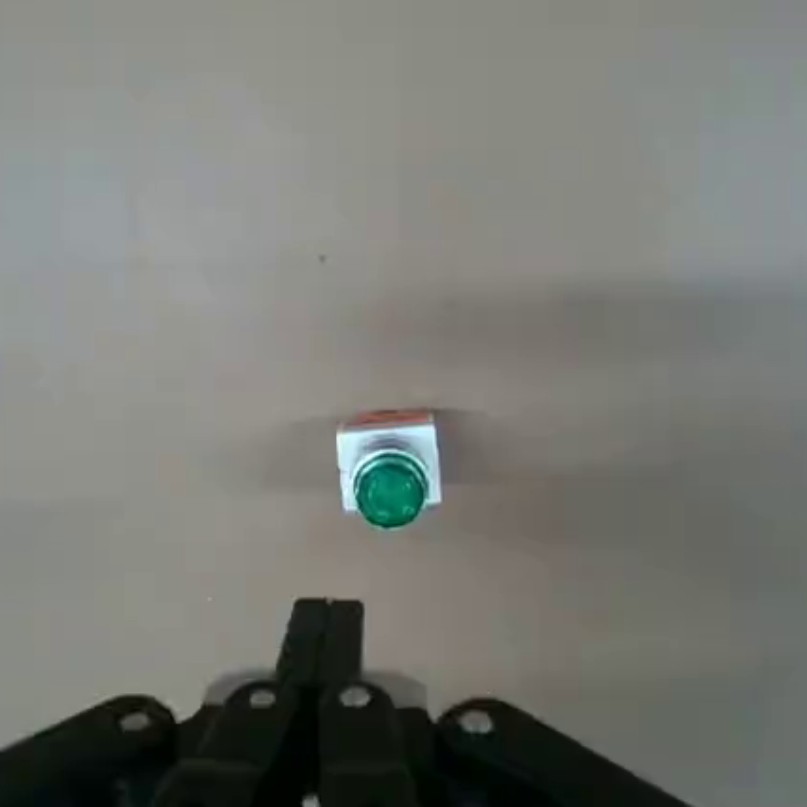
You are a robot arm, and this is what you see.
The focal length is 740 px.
Operator: Can you estimate how wide the green switch at (390, 477) actually is?
[A] 3.1 in
[B] 0.9 in
[C] 0.5 in
[D] 1.7 in
Robot: B
